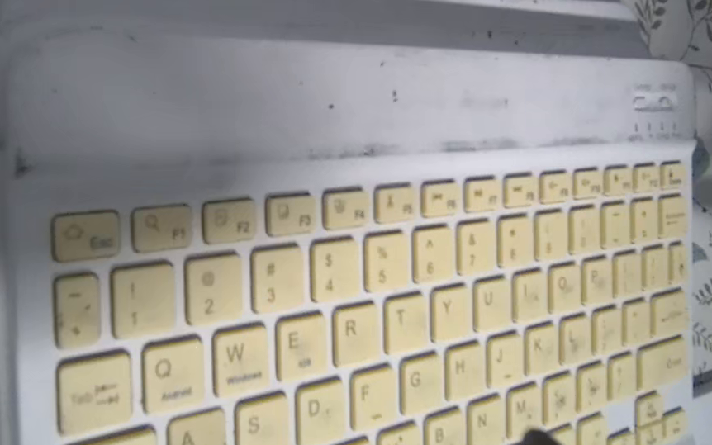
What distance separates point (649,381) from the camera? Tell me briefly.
The camera sees point (649,381) at a depth of 24.0 cm.

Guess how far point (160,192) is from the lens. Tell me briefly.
Point (160,192) is at a depth of 11.9 cm.

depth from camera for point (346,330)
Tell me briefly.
The camera sees point (346,330) at a depth of 15.4 cm.

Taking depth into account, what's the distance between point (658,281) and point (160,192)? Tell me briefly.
The actual distance between point (658,281) and point (160,192) is close to 19.3 cm.

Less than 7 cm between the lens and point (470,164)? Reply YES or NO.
NO

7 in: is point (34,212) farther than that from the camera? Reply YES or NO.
NO

